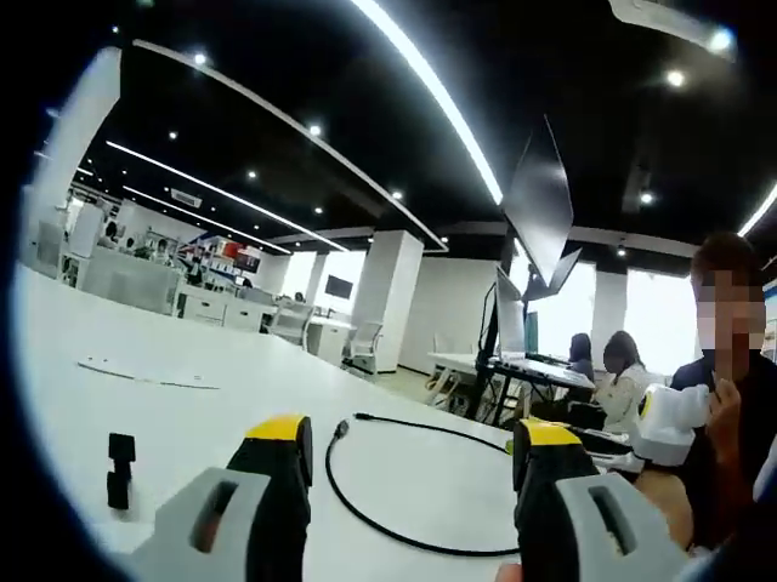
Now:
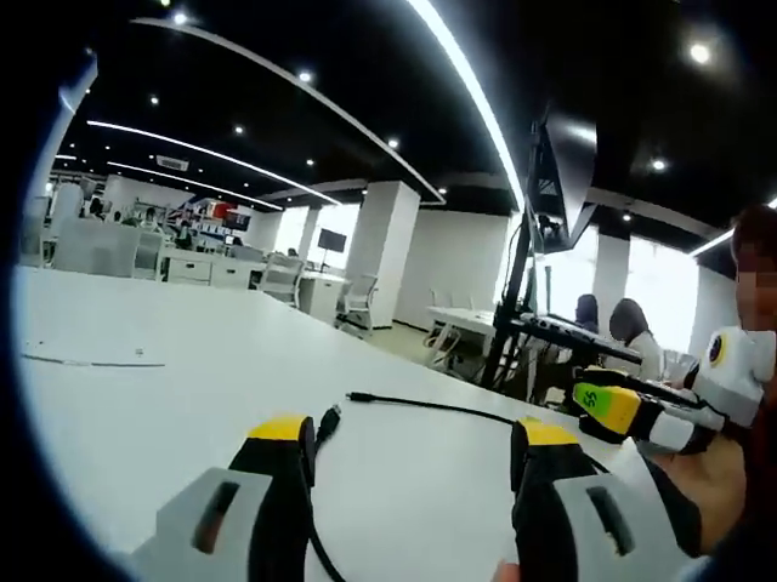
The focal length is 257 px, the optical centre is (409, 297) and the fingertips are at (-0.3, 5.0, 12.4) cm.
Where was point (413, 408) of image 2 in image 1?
[405, 427]
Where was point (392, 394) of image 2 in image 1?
[388, 416]
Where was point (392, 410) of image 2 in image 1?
[388, 429]
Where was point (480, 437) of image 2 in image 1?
[468, 456]
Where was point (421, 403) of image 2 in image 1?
[412, 423]
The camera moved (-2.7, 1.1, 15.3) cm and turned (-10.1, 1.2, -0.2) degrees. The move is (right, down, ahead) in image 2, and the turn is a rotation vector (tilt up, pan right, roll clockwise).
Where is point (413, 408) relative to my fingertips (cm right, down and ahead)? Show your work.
In image 1: (405, 427)
Lens distortion: too large to triangulate
Depth ≈ 32.6 cm
Right of the camera ≈ 0.5 cm
Down from the camera ≈ 15.0 cm
Offset = (right, down, depth) - fingertips = (0.5, 15.0, 32.6) - (-0.3, 5.0, 12.4) = (0.8, 10.0, 20.2) cm
Between the fingers? no
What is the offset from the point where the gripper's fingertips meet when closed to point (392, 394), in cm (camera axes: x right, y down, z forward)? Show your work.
In image 1: (388, 416)
Lens distortion: too large to triangulate
Depth ≈ 35.6 cm
Right of the camera ≈ -2.4 cm
Down from the camera ≈ 14.2 cm
Offset = (right, down, depth) - fingertips = (-2.4, 14.2, 35.6) - (-0.3, 5.0, 12.4) = (-2.1, 9.2, 23.2) cm
Between the fingers? no
